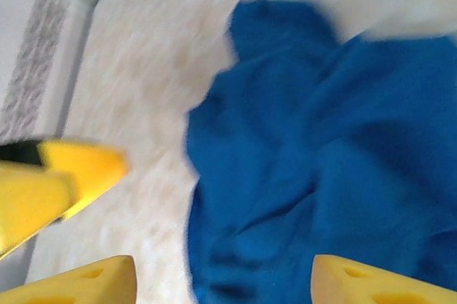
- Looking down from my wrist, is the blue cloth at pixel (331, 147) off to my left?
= no
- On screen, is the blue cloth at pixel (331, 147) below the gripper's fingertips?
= no
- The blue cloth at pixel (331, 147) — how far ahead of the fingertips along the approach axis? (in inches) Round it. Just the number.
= 6
